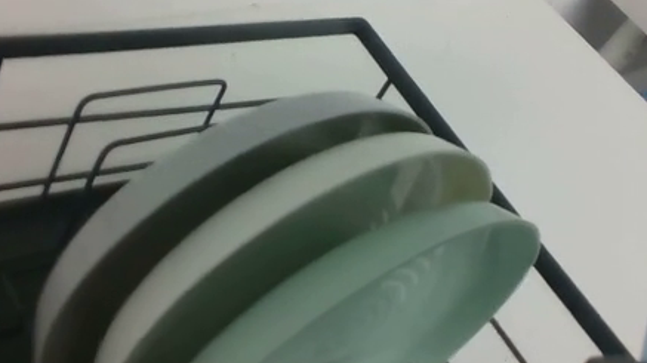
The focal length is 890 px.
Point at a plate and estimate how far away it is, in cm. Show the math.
Pixel: (153, 214)
Edge pixels: (34, 355), (354, 93)
Span in the image = √((354 - 34)² + (355 - 93)²) = 414 px
Actual span ≈ 14.9 cm
Depth = focal length · actual span / span in the image = 890 · 14.9 / 414 = 32.0 cm
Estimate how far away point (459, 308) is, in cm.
38.5
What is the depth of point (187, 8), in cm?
57.1
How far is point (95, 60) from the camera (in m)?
0.572
